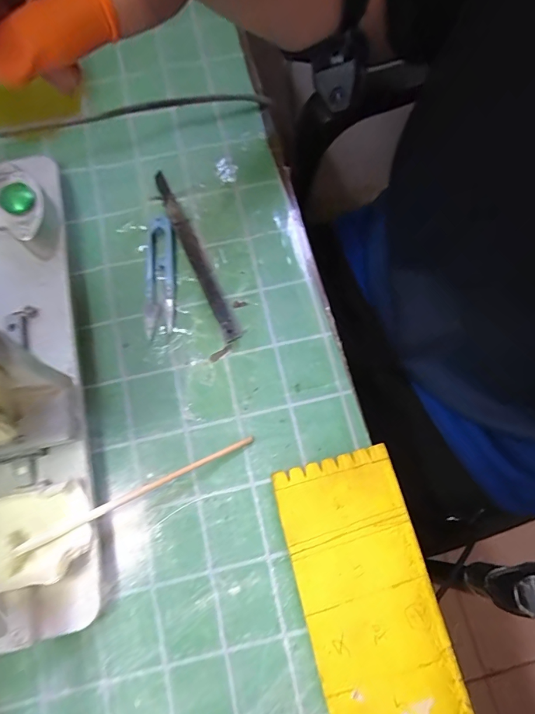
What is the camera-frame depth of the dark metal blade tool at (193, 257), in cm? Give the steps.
Opposite edges: (157, 173), (235, 341)
Real size across the view ≈ 14.7 cm
Apparent size = sqrt((235 - 157)^2 + (341 - 173)^2) = 185 px
Focal length ≈ 400 px
Depth = focal length * real size / apparent size = 400 * 14.7 / 185 = 31.8 cm
